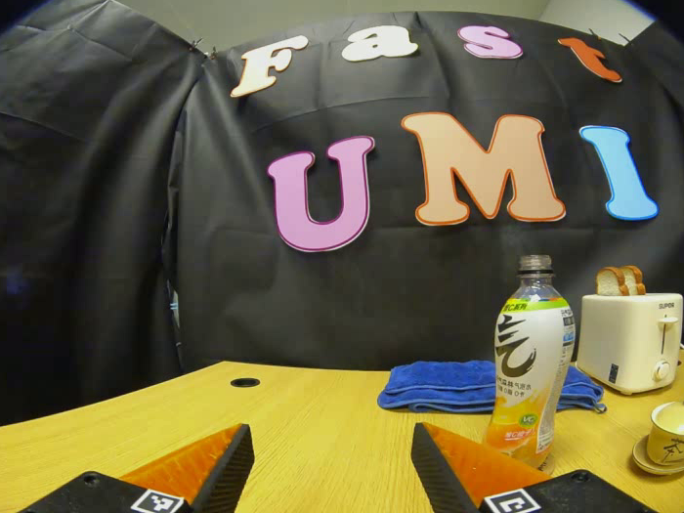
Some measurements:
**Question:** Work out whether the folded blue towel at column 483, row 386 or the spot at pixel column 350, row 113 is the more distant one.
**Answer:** spot at pixel column 350, row 113

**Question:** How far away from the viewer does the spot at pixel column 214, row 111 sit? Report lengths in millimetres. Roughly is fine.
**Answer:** 893

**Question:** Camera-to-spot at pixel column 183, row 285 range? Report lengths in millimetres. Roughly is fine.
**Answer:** 769

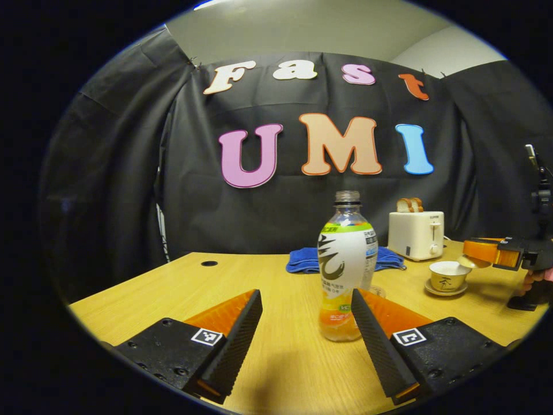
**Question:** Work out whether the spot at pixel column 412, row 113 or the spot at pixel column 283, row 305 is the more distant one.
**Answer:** spot at pixel column 412, row 113

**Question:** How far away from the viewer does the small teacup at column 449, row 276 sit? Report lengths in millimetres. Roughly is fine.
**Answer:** 187

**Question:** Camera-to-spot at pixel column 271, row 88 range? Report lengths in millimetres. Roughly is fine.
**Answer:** 783

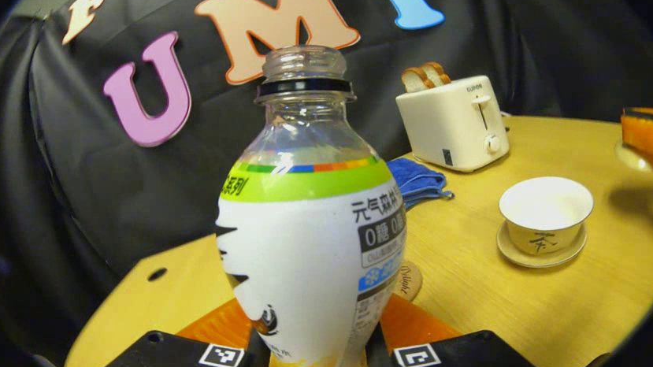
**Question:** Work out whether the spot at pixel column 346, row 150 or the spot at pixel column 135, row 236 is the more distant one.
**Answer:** spot at pixel column 135, row 236

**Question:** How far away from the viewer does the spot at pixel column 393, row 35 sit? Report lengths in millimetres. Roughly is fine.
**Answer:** 578

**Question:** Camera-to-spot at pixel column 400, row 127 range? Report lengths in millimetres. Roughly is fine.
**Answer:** 663

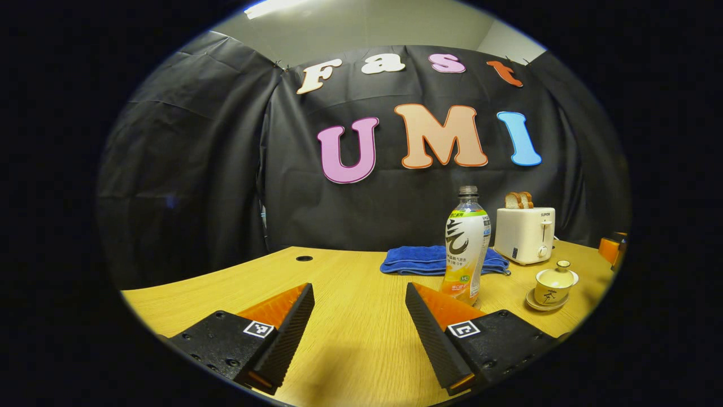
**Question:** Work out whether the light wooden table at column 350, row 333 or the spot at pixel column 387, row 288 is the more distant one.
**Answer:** spot at pixel column 387, row 288

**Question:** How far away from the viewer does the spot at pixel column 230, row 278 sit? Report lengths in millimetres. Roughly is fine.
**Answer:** 327

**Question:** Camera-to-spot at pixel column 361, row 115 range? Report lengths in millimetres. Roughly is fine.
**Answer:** 725

